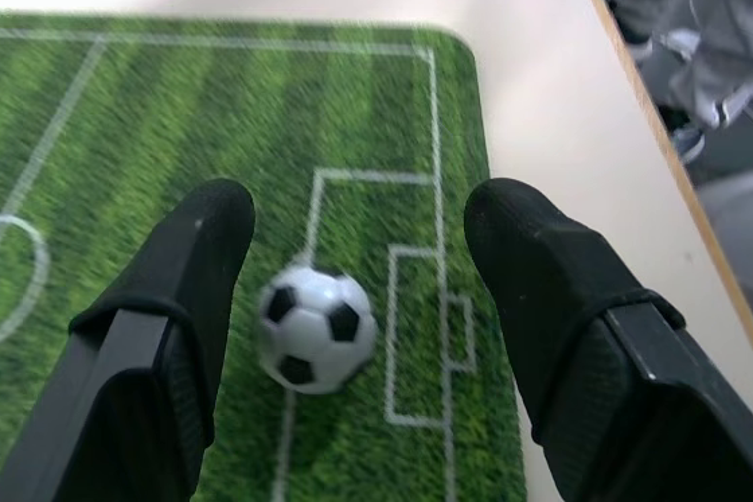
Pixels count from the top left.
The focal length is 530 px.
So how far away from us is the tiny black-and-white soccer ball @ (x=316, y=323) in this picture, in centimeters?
9.7 centimeters.
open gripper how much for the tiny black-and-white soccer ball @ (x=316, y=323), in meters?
0.022 meters.
